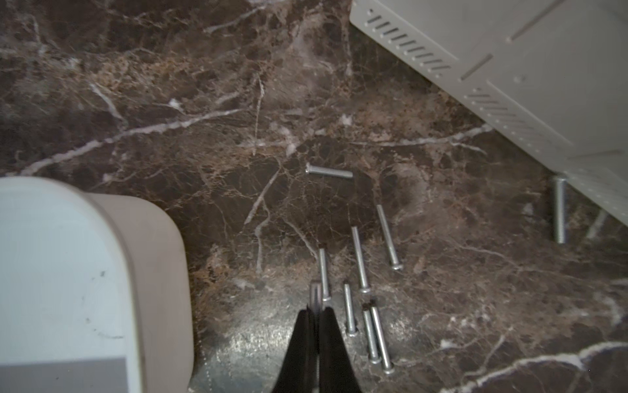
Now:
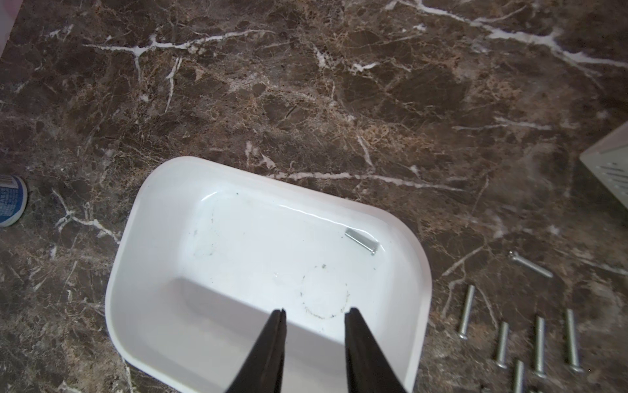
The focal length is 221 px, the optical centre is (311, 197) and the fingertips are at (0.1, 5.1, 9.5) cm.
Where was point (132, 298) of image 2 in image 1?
out of view
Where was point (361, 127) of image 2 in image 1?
[92, 70]
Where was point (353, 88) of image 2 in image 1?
[63, 17]
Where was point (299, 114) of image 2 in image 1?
[2, 81]
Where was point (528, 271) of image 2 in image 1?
[331, 180]
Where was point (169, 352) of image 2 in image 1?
out of view
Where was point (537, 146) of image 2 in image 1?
[304, 21]
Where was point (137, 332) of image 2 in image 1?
out of view
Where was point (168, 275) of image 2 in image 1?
out of view
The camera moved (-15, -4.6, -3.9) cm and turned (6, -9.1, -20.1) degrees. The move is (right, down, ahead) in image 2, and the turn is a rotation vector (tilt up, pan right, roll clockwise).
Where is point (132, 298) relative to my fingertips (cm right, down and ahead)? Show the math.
In image 1: out of view, so can't triangulate
Depth by eye ~ 20.0 cm
Right of the camera ~ -16.3 cm
Down from the camera ~ 8.5 cm
From the fingertips = (right, down, depth) - fingertips = (-16.3, 8.5, 20.0) - (0.1, 5.1, 9.5) = (-16.4, 3.4, 10.5) cm
If I closed now, would that point be between the fingertips? no
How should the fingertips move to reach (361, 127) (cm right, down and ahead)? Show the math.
In image 1: (92, 70)
Lens distortion: small
Without the rotation = (92, 70) rotated by (-6, 9.1, 20.1) degrees = (204, 61)
Disparity in x = 204 - 361 = -157 px
Pixels from centre = 204 - 311 = -107 px
Depth = (focal length * move right - pixels from centre * move ahead) / disparity = (221 * (-15) - (-107) * (-3.9)) / (-157) = (-3315 - 417.3) / (-157) = -3732.3 / (-157) = 23.8 cm
Right of the camera ~ 5.4 cm
Down from the camera ~ -7.0 cm
From the fingertips = (right, down, depth) - fingertips = (5.4, -7.0, 23.8) - (0.1, 5.1, 9.5) = (5.3, -12.1, 14.3) cm
If I closed now, would that point be between the fingertips? no
